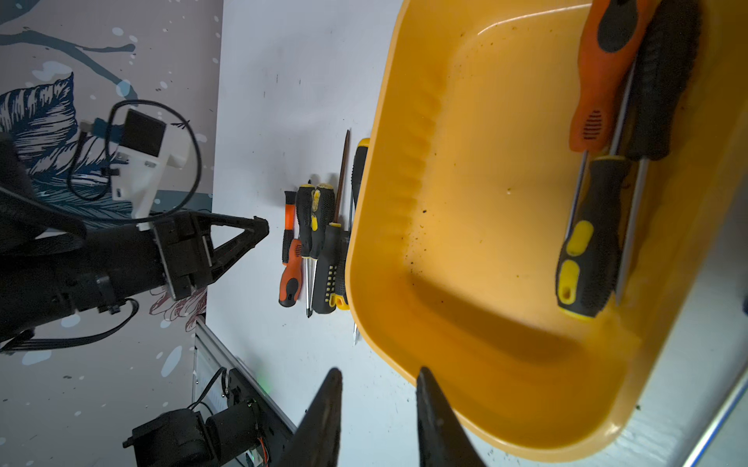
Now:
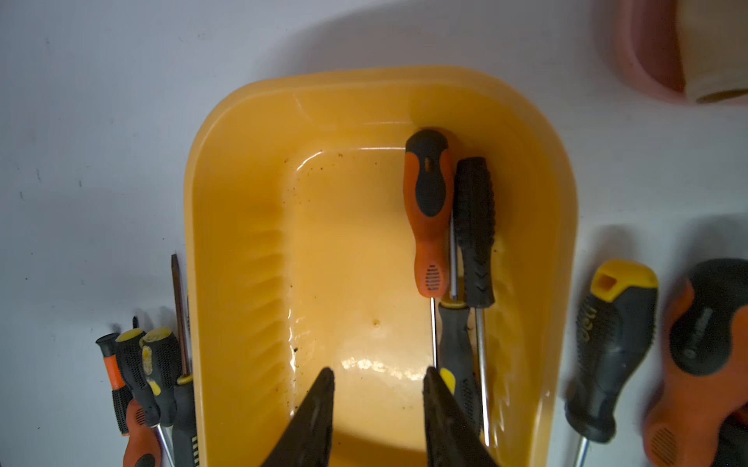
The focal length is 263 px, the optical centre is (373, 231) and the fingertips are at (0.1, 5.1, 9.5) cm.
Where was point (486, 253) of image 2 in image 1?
[671, 97]
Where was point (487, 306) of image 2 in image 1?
[656, 159]
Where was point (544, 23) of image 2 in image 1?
out of view
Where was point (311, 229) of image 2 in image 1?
[467, 102]
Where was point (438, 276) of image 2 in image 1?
[601, 123]
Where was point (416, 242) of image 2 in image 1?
[581, 91]
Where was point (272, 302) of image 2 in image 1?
[418, 163]
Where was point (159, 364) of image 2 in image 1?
[322, 207]
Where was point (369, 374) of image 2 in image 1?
[490, 239]
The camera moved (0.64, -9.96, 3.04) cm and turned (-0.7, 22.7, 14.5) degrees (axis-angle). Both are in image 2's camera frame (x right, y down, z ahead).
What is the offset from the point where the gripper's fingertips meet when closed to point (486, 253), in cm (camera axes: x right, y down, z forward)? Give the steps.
Match in image 1: (671, 97)
Lens distortion: small
Corrected for the turn = (671, 97) rotated by (0.7, -22.7, -14.5) degrees = (473, 85)
Parallax in y = 85 - 253 = -168 px
Pixels from centre = 85 - 231 = -146 px
Depth = (focal length × move down - pixels from centre × move ahead) / parallax = (263 × (-9.96) - (-146) × 3.04) / (-168) = (-2619.48 - (-443.84)) / (-168) = -2175.64 / (-168) = 13.0 cm
Right of the camera = (x - centre x) × depth / focal length = (486 - 373) × 13.0 / 263 = 5.6 cm
Down from the camera = (y - centre y) × depth / focal length = (253 - 231) × 13.0 / 263 = 1.1 cm
From the fingertips = (right, down, depth) - fingertips = (5.6, 1.1, 13.0) - (0.1, 5.1, 9.5) = (5.5, -4.0, 3.5) cm
Between the fingers? no
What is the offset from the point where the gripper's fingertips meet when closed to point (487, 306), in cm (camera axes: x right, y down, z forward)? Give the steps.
Match in image 1: (656, 159)
Lens distortion: small
Corrected for the turn = (656, 159) rotated by (0.7, -22.7, -14.5) degrees = (475, 132)
Parallax in y = 132 - 306 = -174 px
Pixels from centre = 132 - 231 = -99 px
Depth = (focal length × move down - pixels from centre × move ahead) / parallax = (263 × (-9.96) - (-99) × 3.04) / (-174) = (-2619.48 - (-300.96)) / (-174) = -2318.52 / (-174) = 13.3 cm
Right of the camera ≈ 5.8 cm
Down from the camera ≈ 3.6 cm
From the fingertips = (right, down, depth) - fingertips = (5.8, 3.6, 13.3) - (0.1, 5.1, 9.5) = (5.7, -1.5, 3.8) cm
Between the fingers? no
